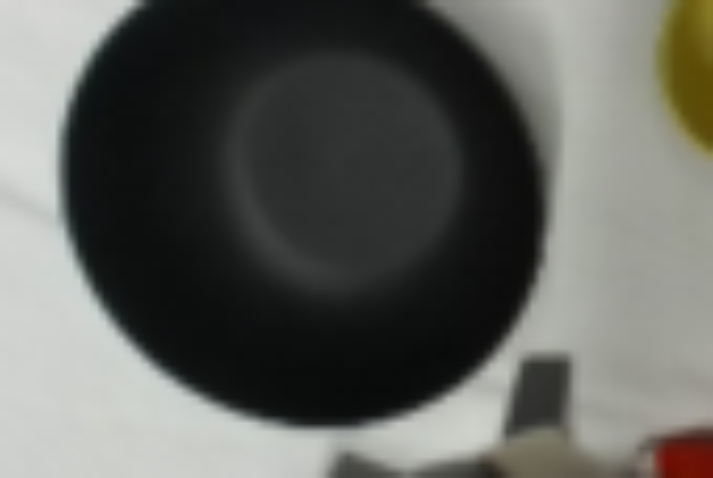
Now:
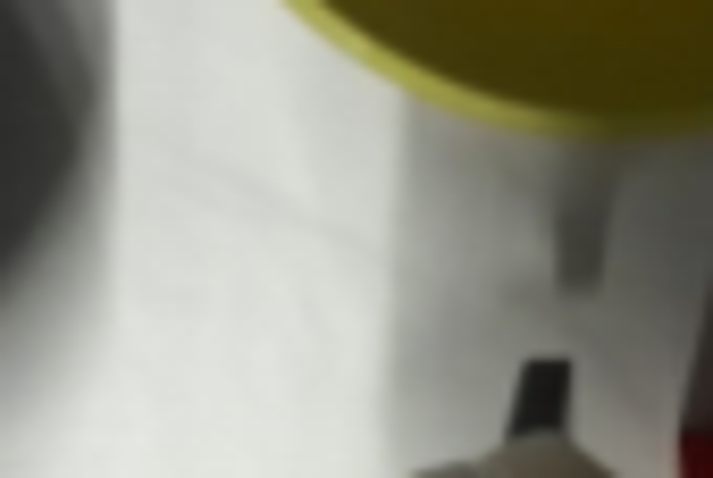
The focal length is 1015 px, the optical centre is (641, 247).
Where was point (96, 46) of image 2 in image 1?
[555, 154]
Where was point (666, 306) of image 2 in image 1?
out of view
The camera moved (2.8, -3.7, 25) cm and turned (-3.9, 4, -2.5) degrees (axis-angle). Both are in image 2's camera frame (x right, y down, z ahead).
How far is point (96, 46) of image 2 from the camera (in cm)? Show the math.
In image 1: (555, 154)
Lens distortion: small
Corrected for the turn = (555, 154) rotated by (3.9, -4, 2.5) degrees = (488, 77)
Disparity in x = 488 - 96 = 392 px
Pixels from centre = 488 - 641 = -153 px
Depth = (focal length * move right - pixels from centre * move ahead) / disparity = (1015 * 2.8 - (-153) * 25) / 392 = (2842 - (-3825)) / 392 = 6667 / 392 = 17.0 cm
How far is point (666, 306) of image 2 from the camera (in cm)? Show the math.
In image 1: out of view, so can't triangulate
Estimated depth ~ 18.9 cm
